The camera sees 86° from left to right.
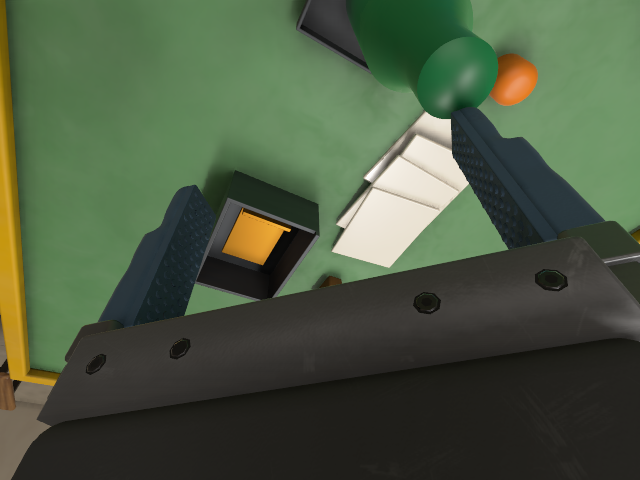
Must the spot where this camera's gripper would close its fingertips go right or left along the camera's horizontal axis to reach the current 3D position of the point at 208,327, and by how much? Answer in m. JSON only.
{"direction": "left", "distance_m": 0.024}

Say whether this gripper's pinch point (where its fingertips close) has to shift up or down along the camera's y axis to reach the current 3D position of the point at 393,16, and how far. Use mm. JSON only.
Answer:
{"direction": "up", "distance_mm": 72}

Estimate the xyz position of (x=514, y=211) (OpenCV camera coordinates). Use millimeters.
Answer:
(52, -8, 92)

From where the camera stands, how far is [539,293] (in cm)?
5.7

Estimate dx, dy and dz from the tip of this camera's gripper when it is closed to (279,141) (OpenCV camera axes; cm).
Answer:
(-4.1, -6.7, 19.2)

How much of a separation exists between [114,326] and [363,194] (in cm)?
30.9

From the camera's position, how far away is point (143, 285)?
0.112m

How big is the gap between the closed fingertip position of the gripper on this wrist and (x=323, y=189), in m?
0.235

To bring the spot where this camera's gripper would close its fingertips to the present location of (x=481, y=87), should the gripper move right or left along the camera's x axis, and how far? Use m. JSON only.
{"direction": "right", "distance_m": 0.060}

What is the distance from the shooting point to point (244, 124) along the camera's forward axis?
1.086 ft

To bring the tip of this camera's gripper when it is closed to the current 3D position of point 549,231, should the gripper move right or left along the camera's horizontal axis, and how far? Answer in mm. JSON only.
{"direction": "right", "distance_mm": 54}

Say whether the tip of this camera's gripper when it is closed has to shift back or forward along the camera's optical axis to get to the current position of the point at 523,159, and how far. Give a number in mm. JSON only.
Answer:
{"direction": "back", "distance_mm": 50}

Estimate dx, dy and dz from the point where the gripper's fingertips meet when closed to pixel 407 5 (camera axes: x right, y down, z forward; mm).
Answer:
(39, -75, 4)

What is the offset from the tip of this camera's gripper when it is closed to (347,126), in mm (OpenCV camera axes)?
(26, -79, 184)

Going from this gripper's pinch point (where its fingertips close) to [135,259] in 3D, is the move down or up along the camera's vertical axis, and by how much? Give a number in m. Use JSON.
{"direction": "down", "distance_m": 0.038}

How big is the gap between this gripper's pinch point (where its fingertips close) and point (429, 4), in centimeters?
8.6

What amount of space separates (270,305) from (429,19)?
138 millimetres

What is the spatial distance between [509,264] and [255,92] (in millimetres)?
298

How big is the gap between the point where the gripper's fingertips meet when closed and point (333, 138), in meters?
0.205

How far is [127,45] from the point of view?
0.283 metres
